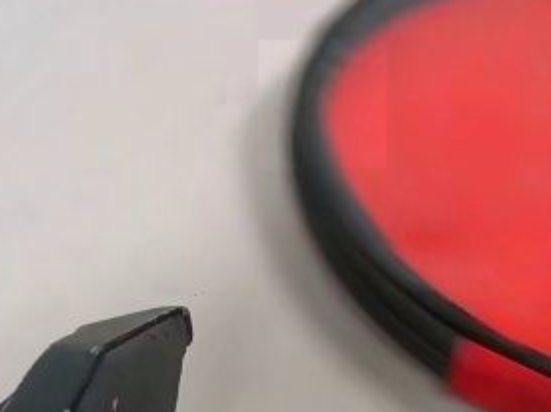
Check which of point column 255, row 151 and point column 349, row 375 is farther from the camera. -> Point column 255, row 151.
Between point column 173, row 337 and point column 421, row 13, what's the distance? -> Approximately 15.9 centimeters.
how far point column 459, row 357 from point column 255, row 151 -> Approximately 9.9 centimeters.
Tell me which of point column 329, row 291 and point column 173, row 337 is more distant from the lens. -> Point column 329, row 291.
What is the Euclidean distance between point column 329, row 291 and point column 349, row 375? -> Approximately 2.5 centimeters.
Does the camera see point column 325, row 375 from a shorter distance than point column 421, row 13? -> Yep.
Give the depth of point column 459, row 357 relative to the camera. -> Approximately 14.6 centimeters.
